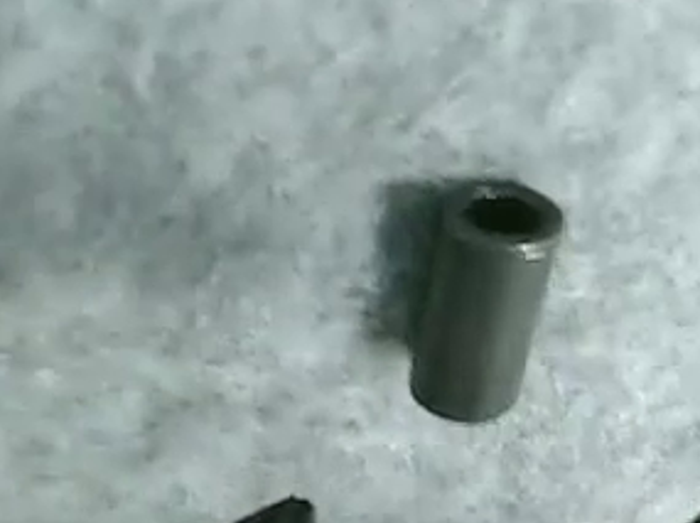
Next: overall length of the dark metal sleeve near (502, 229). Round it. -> 4 centimetres
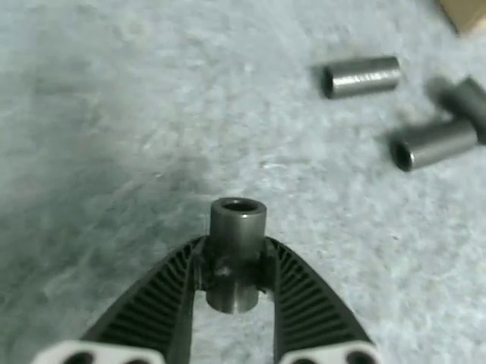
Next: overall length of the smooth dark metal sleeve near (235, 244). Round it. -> 4 centimetres
